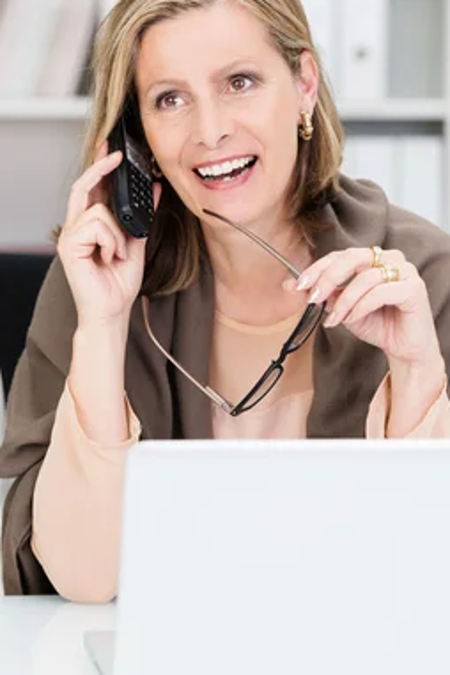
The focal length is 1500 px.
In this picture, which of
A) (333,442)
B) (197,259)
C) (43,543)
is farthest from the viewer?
(197,259)

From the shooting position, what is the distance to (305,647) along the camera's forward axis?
3.22ft

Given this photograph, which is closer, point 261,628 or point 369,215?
point 261,628

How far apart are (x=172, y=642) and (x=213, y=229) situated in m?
0.80

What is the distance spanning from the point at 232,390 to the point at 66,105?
4.55 feet

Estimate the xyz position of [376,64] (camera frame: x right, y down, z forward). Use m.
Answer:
(0.29, -0.53, 2.89)

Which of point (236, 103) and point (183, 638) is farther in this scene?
point (236, 103)

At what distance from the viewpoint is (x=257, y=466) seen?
94cm

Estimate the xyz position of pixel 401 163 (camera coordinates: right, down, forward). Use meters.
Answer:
(0.34, -0.34, 2.91)

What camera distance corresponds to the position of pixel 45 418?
1.58m

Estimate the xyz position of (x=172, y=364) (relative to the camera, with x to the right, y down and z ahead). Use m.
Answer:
(-0.06, 0.03, 1.68)

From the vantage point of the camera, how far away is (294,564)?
96 centimetres

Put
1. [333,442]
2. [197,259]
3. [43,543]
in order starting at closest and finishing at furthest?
[333,442], [43,543], [197,259]

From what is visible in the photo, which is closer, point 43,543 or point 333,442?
point 333,442

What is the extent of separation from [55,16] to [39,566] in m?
1.66

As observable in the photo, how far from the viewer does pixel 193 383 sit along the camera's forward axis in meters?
1.65

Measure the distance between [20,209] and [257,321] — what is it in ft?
5.12

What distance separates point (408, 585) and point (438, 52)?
2.30 metres

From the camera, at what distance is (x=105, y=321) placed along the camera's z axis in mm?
1526

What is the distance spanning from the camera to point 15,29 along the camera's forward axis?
2.95 m

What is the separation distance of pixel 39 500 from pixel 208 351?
30cm

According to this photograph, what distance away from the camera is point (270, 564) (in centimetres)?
95

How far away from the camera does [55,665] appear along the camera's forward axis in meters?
1.10
